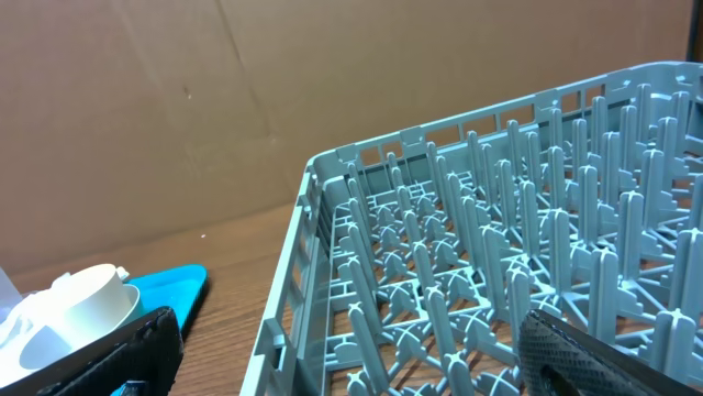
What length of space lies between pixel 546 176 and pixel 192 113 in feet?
1.75

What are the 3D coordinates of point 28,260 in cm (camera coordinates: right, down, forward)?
(-65.0, 12.9, 71.6)

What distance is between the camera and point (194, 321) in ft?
1.38

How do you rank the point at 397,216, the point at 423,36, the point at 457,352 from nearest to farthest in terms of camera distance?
the point at 457,352
the point at 397,216
the point at 423,36

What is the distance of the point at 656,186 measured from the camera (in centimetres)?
30.7

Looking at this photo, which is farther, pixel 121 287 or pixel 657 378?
pixel 121 287

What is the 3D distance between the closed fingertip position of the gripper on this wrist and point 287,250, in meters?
0.21

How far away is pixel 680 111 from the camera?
0.39m

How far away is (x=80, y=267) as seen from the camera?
0.67 metres

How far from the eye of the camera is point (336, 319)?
0.36 metres

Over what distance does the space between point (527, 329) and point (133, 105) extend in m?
0.65

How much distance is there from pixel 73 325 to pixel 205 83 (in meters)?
0.37

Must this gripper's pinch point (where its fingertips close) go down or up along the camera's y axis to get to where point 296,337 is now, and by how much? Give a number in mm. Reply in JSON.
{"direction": "down", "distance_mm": 70}

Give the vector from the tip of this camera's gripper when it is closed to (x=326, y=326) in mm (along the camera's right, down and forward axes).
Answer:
(-20, 86, 236)

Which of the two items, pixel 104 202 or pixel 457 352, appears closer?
pixel 457 352

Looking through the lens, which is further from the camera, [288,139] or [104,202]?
[104,202]

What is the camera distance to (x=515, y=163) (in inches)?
18.36

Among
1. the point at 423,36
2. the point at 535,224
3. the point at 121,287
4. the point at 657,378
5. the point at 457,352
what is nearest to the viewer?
the point at 657,378

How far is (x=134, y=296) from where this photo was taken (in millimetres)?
400

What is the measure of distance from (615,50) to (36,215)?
1.04 meters

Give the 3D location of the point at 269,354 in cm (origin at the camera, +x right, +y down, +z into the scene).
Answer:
(-4.9, 9.9, 22.1)

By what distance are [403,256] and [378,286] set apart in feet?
0.17

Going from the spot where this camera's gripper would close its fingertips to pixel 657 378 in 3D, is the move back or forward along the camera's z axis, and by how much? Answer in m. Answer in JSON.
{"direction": "back", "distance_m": 0.036}

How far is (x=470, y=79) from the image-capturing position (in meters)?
0.55

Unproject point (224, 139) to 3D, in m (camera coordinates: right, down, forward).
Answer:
(-0.208, -0.096, 0.597)

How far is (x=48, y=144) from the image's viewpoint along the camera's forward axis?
605mm

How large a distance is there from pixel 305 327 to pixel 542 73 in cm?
52.0
